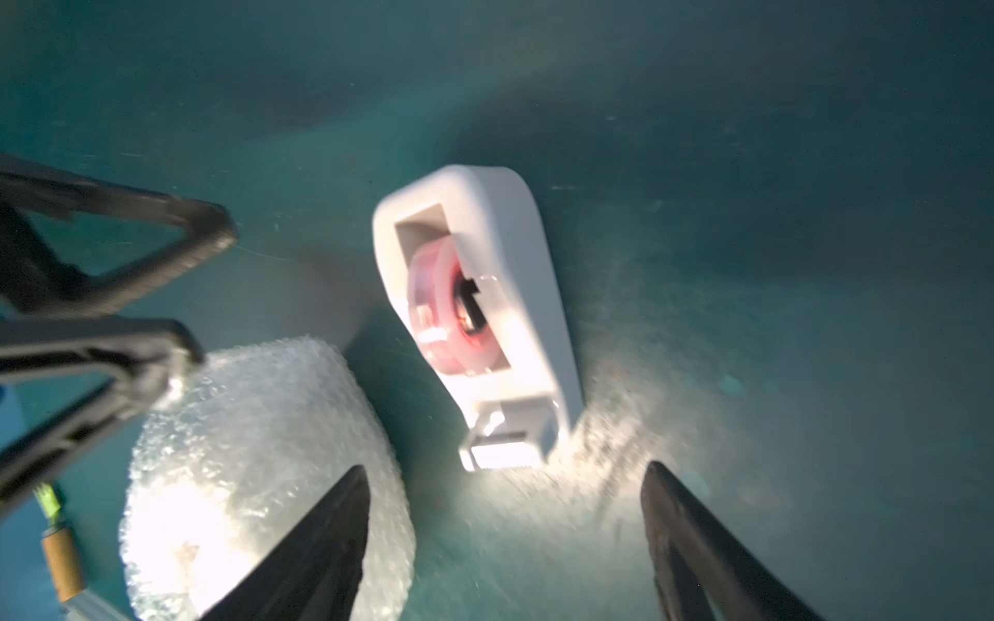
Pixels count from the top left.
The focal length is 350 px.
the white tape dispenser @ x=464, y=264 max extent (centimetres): 11.2
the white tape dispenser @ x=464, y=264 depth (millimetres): 132
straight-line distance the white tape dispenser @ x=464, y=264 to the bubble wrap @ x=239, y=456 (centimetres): 12.4
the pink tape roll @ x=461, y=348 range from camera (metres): 0.135
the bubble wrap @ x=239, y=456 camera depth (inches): 5.8
